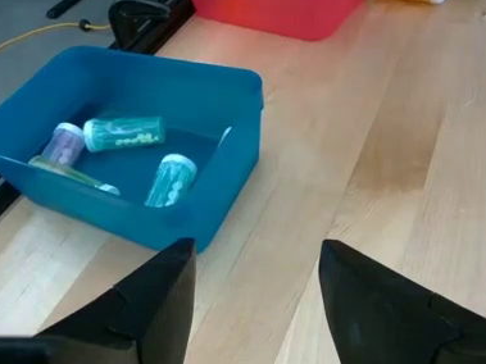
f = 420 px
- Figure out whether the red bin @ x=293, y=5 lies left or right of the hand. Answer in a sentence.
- Horizontally, the red bin @ x=293, y=5 is offset from the gripper to the right.
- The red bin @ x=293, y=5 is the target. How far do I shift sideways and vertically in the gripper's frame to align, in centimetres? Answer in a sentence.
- The in-plane displacement from the gripper axis to the red bin @ x=293, y=5 amounts to 5.8 cm right and 8.5 cm up.
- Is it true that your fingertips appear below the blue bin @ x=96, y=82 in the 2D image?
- Yes.
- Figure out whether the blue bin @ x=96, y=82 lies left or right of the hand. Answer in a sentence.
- Horizontally, the blue bin @ x=96, y=82 is offset from the gripper to the left.
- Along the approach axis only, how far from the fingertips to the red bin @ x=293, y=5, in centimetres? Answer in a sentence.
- The remaining forward travel before the fingers are even with the red bin @ x=293, y=5 is 34.0 cm.
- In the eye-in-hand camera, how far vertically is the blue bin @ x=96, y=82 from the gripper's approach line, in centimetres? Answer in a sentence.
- To line the gripper up with the blue bin @ x=96, y=82 in its own frame, it must move 1.9 cm up.
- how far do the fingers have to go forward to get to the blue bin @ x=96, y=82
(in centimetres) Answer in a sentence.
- The forward distance from the fingertips along the tool axis to the blue bin @ x=96, y=82 is 27.8 cm.
